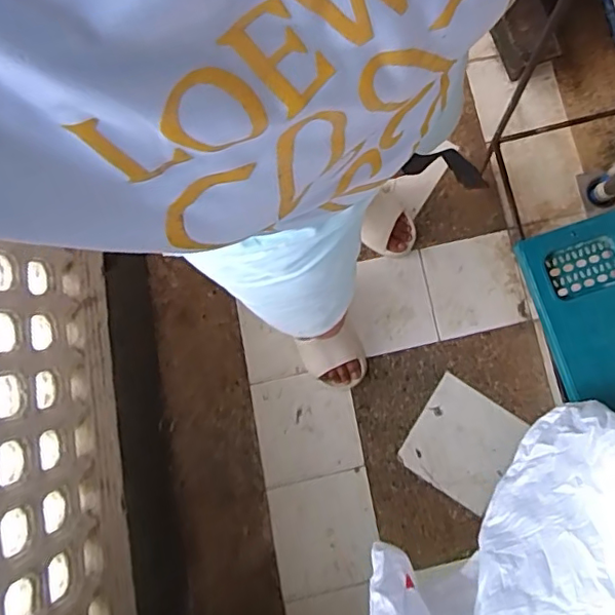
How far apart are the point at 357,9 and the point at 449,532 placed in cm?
114.1

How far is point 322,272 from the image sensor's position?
1.929 ft

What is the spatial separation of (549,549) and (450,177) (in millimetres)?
780

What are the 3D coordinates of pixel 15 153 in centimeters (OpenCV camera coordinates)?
(-8.6, -4.8, 18.3)

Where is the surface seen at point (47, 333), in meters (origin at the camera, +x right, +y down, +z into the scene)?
(-0.411, 0.026, 1.039)

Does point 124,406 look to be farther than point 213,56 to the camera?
Yes

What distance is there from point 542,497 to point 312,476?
59.3cm

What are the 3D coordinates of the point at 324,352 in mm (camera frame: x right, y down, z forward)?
(43, 76, 1147)

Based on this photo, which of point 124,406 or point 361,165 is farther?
point 124,406

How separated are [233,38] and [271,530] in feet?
3.790

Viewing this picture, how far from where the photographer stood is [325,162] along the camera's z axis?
0.241 meters

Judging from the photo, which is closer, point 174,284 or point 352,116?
point 352,116

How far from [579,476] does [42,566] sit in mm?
747

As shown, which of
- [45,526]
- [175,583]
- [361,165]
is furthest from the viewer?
[175,583]

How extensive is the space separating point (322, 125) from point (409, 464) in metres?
1.067

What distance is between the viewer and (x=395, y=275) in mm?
1205

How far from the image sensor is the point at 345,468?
120.4cm

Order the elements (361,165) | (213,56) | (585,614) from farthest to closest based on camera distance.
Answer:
1. (585,614)
2. (361,165)
3. (213,56)

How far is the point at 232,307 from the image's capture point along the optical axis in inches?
48.91

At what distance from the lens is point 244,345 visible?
1.244 m

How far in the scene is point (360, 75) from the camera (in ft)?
0.664

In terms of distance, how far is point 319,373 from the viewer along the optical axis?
118.2cm

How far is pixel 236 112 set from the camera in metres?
0.187
